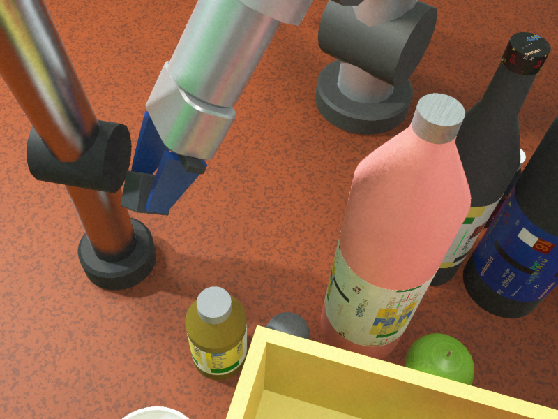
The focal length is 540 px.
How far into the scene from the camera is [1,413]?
1.700ft

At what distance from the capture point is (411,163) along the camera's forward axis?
359 millimetres

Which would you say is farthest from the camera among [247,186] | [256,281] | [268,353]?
[247,186]

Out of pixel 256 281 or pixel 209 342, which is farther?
pixel 256 281

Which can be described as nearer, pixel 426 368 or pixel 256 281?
pixel 426 368

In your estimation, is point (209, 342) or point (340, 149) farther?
point (340, 149)

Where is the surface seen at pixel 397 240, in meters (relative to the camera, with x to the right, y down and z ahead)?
(0.085, 0.022, 0.386)

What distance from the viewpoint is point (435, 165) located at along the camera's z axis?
35.6 cm

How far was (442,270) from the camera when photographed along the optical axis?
594mm

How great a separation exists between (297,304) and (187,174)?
0.24 metres

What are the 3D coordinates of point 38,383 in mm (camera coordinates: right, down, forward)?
(-239, 172, 537)

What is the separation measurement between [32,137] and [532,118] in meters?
0.68

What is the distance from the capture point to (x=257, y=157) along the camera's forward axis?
0.73 metres

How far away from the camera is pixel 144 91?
79.8 centimetres

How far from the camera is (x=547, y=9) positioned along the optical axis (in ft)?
3.19

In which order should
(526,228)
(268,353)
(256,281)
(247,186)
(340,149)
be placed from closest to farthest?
(268,353) < (526,228) < (256,281) < (247,186) < (340,149)

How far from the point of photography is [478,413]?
0.44 meters

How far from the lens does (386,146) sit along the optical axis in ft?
1.26

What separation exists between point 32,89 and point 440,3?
2.644 ft

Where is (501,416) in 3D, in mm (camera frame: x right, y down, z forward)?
(178, 165, 432)

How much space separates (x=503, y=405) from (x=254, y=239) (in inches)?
12.88

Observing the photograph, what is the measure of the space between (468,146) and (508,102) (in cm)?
5.1

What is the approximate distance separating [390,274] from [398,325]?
0.328 ft
